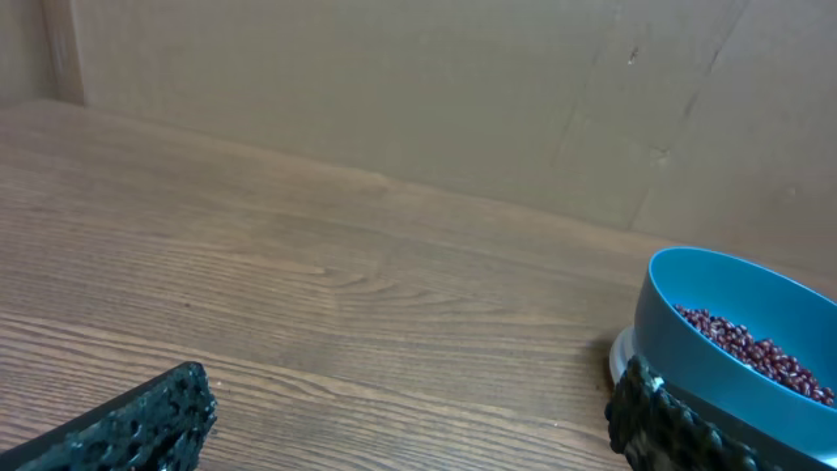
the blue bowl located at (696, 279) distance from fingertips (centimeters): 36.6
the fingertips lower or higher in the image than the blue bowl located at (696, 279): lower
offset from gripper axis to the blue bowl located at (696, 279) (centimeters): right by 24.2 and down by 12.4
